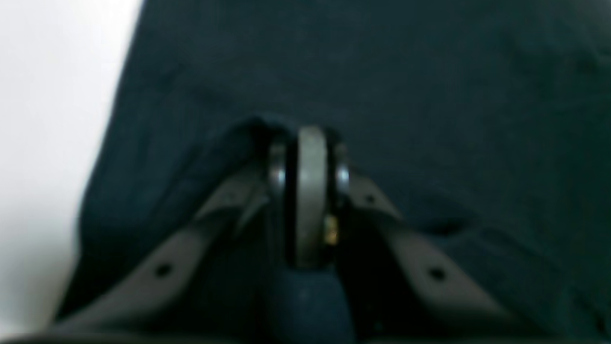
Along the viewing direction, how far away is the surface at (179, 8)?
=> about 13.3 cm
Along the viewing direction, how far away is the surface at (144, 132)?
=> about 13.4 cm
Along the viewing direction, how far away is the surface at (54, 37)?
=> about 12.0 cm
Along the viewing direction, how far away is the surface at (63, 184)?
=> about 13.4 cm
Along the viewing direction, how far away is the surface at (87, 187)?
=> about 13.6 cm
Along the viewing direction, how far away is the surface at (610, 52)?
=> about 20.6 cm
